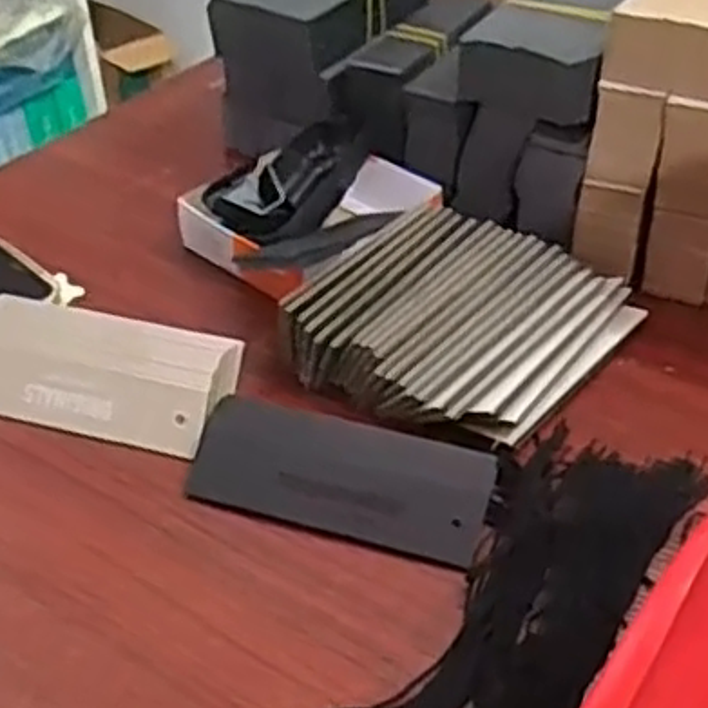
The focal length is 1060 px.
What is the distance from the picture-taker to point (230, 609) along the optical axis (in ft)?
1.316

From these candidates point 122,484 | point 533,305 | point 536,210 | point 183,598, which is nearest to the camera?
point 183,598

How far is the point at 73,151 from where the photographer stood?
0.723 metres

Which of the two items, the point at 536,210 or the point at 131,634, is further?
the point at 536,210

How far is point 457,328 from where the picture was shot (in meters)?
0.501

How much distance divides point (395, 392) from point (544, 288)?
10.1cm

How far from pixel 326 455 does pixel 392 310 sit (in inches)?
3.28

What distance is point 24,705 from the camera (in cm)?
36.4

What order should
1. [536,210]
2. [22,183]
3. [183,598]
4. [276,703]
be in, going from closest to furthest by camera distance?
[276,703] < [183,598] < [536,210] < [22,183]

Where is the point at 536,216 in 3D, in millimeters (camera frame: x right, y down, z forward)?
(97, -72, 575)

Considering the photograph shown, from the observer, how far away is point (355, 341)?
0.474m

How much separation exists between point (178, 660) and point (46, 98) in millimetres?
1515

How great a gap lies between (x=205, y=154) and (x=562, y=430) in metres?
0.396

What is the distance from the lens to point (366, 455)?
44.8cm

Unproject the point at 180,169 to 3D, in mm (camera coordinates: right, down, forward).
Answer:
(-122, -128, 764)

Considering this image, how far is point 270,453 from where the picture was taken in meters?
0.452

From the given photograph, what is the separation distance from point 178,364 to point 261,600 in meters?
0.119

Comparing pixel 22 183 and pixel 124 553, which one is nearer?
pixel 124 553

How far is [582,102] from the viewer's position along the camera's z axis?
556mm

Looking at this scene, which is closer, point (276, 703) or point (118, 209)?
point (276, 703)

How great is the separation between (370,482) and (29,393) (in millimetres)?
162

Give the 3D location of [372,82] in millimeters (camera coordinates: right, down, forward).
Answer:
(10, -153, 629)

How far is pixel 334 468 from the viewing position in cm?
44.9
